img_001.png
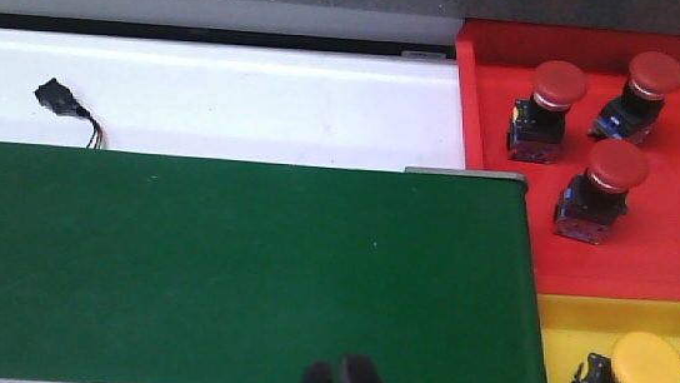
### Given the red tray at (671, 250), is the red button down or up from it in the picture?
Up.

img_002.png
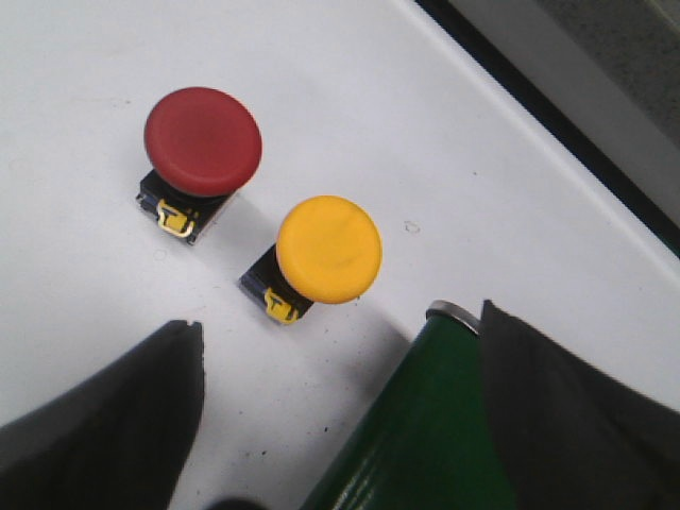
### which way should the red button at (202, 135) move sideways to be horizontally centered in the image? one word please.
Right.

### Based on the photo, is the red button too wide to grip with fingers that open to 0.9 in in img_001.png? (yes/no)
Yes.

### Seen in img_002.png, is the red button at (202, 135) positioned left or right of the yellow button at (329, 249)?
Left.

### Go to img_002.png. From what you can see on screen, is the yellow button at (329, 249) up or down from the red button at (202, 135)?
Down.

